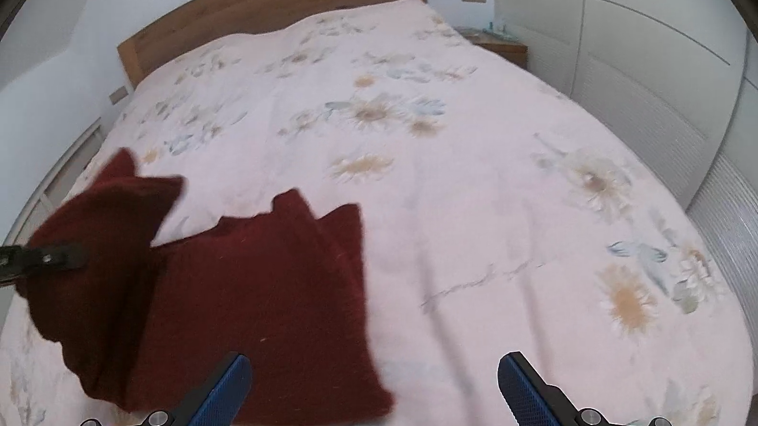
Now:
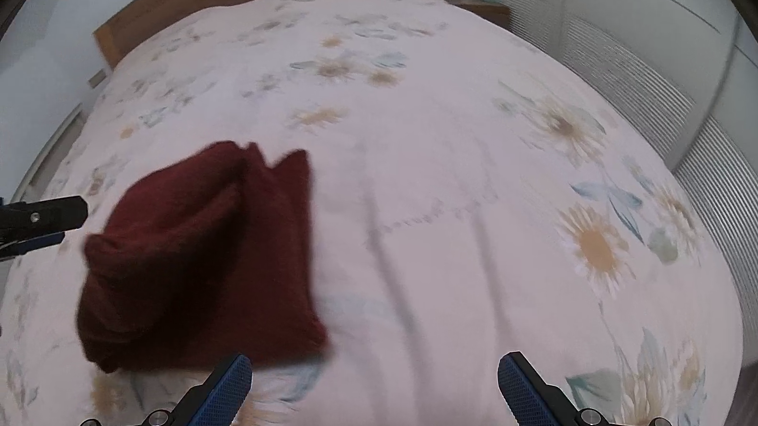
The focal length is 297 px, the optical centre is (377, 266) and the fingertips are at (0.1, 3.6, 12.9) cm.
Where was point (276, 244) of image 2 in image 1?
[335, 307]
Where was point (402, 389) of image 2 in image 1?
out of view
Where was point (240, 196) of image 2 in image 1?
[288, 248]
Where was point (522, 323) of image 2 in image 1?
[567, 382]
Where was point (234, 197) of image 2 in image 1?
[283, 249]
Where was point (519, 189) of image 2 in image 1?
[562, 251]
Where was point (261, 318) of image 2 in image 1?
[319, 381]
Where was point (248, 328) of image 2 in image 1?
[303, 390]
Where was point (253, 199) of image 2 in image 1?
[302, 252]
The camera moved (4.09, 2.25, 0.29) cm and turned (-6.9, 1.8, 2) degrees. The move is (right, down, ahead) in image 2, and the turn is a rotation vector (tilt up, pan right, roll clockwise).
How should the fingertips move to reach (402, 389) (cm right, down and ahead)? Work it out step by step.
Match in image 1: out of view, so can't triangulate
Depth by eye ≈ 19.3 cm
Right of the camera ≈ 1.7 cm
Down from the camera ≈ 8.5 cm
Offset = (right, down, depth) − fingertips = (1.7, 8.5, 19.3) − (0.1, 3.6, 12.9) = (1.6, 4.9, 6.4) cm
Would the fingertips close on that exact spot? no
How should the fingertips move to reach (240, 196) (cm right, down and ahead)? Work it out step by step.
Match in image 1: (288, 248)
Lens distortion: too large to triangulate
Depth by eye ≈ 24.1 cm
Right of the camera ≈ -12.4 cm
Down from the camera ≈ -6.3 cm
Offset = (right, down, depth) − fingertips = (-12.4, -6.3, 24.1) − (0.1, 3.6, 12.9) = (-12.5, -9.9, 11.2) cm
Would the fingertips close on that exact spot? no
